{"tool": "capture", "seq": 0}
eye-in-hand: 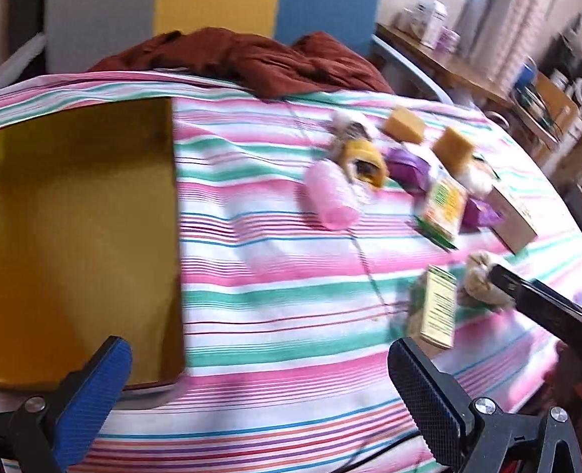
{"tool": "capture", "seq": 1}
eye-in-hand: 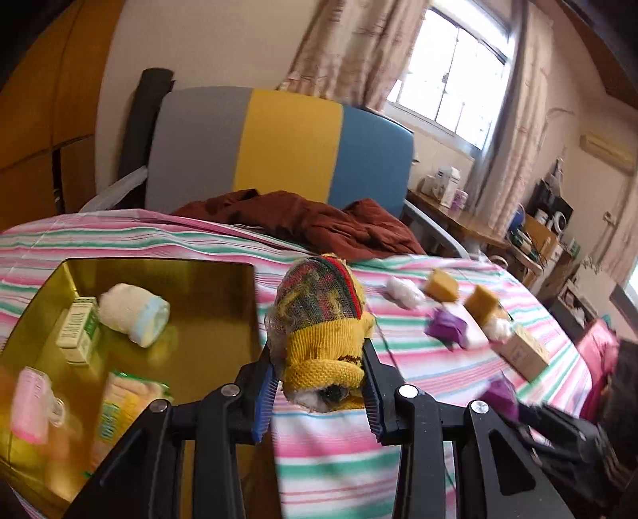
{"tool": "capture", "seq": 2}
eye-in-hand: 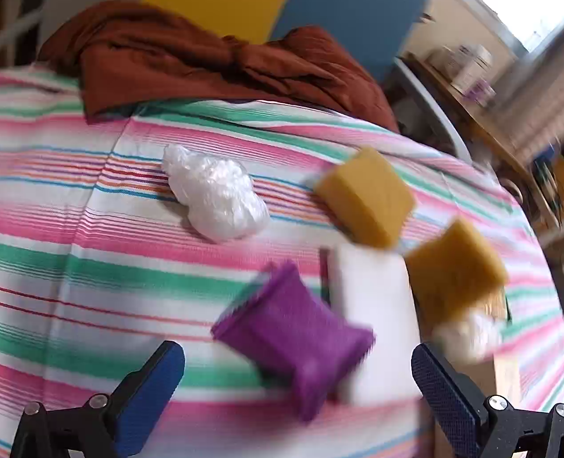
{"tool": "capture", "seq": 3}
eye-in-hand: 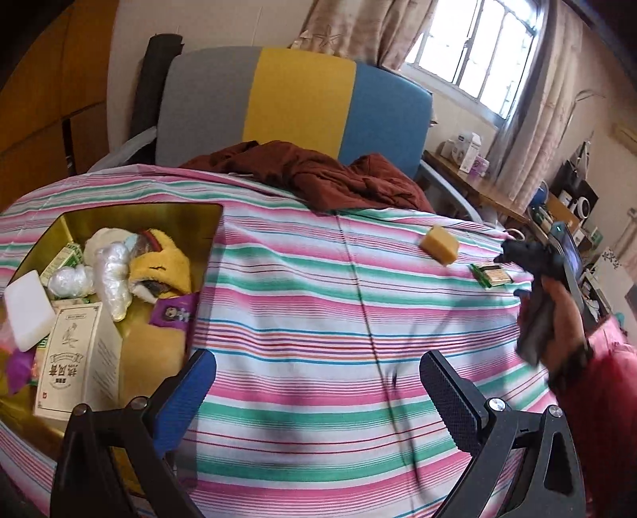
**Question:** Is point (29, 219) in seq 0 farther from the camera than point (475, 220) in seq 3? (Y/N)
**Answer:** N

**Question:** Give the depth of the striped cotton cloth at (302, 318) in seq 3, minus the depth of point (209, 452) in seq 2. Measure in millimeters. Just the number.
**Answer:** 145

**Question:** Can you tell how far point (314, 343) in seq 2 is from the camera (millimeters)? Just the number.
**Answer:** 109

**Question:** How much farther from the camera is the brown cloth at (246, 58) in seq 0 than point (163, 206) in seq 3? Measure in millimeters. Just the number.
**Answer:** 157

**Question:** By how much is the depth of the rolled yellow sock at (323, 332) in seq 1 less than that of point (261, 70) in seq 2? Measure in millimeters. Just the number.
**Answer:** 123

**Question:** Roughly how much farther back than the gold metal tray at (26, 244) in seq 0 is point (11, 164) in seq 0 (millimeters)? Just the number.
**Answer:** 44

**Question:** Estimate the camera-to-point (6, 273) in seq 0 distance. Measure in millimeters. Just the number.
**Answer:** 180

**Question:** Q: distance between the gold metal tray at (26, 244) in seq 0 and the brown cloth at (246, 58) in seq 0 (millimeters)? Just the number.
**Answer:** 377

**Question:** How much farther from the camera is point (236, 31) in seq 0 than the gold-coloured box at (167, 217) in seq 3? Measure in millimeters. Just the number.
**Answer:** 555

